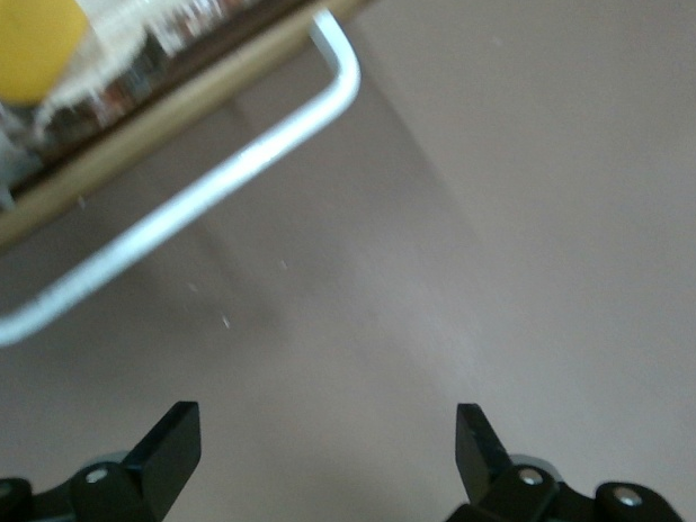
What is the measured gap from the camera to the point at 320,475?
1.040 feet

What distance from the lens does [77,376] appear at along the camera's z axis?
0.926ft

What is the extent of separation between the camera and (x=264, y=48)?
0.15 metres

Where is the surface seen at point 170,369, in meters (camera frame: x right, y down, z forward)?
(-0.119, 0.073, 0.294)

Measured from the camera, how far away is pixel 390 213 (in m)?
0.32

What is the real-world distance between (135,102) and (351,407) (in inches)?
10.00

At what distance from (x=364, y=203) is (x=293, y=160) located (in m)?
0.06

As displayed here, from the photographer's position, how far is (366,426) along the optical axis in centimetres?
32.4

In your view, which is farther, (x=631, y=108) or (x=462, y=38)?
(x=631, y=108)

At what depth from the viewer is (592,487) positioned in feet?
1.20

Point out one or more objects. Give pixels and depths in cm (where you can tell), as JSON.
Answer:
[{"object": "handle", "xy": [215, 180]}, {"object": "yellow block", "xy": [29, 39], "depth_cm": 14.7}]

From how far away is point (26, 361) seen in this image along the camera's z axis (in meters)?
0.28

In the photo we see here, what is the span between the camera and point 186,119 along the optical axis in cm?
14.7

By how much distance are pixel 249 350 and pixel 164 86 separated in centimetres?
20.6

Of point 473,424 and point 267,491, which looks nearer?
point 473,424

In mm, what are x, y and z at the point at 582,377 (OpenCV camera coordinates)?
(198, 98, 362)

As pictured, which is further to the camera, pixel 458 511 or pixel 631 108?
pixel 631 108

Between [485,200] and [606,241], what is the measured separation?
4.64 inches
